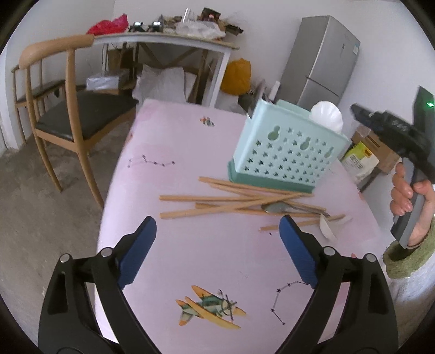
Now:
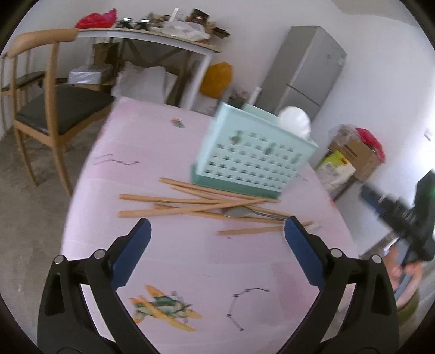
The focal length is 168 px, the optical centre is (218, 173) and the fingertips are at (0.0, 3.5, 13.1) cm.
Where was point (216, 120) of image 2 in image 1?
[252, 117]
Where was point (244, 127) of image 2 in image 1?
[281, 122]
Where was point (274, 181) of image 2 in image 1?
[309, 175]
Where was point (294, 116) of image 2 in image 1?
[326, 110]
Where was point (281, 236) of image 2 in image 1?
[317, 230]
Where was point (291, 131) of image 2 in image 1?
[324, 125]
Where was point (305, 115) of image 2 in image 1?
[337, 108]
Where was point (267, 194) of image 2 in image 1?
[303, 188]
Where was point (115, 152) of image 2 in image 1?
[148, 153]
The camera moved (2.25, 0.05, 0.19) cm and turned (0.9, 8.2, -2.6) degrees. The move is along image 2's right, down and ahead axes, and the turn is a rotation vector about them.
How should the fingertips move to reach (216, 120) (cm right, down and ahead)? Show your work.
In image 1: (252, 117)
Lens distortion: too large to triangulate
Depth by eye ≈ 22.2 cm
Right of the camera ≈ -0.2 cm
Down from the camera ≈ -7.3 cm
From the fingertips = (right, down, depth) - fingertips = (-0.2, -7.3, 22.2) - (0.0, 3.5, 13.1) = (-0.2, -10.8, 9.1) cm
If I closed now, would that point be between the fingertips? no
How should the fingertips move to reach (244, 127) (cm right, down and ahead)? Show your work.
In image 1: (281, 122)
Lens distortion: too large to triangulate
Depth by eye ≈ 21.4 cm
Right of the camera ≈ 3.5 cm
Down from the camera ≈ -6.1 cm
From the fingertips = (right, down, depth) - fingertips = (3.5, -6.1, 21.4) - (0.0, 3.5, 13.1) = (3.5, -9.6, 8.3) cm
If I closed now, would that point be between the fingertips? no
